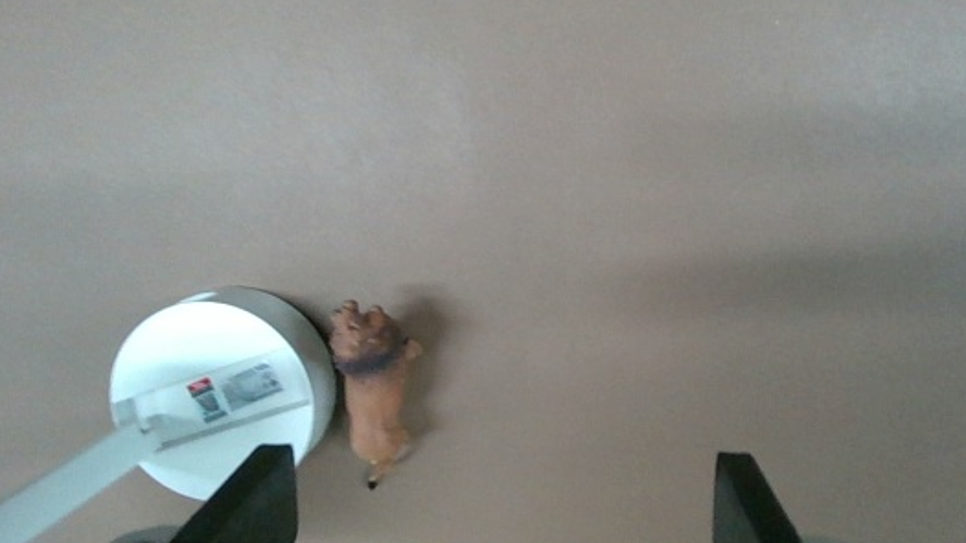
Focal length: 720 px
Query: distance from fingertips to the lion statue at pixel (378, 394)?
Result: 22.1 centimetres
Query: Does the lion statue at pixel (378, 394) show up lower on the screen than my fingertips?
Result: no
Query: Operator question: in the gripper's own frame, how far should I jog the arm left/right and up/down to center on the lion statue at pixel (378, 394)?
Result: 7.9 centimetres left and 4.4 centimetres down
